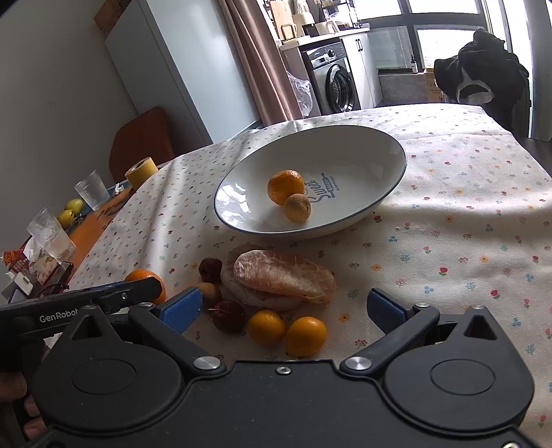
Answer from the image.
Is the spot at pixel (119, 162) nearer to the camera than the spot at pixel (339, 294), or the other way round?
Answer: spot at pixel (339, 294)
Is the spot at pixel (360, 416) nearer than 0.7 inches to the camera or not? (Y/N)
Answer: N
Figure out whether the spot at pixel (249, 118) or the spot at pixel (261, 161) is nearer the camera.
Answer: spot at pixel (261, 161)
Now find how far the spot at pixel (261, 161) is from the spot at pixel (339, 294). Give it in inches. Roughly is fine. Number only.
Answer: 8
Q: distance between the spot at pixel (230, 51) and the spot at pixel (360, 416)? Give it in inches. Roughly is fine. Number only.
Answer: 52
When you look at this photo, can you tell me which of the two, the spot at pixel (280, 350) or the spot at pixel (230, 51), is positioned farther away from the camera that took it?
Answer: spot at pixel (230, 51)
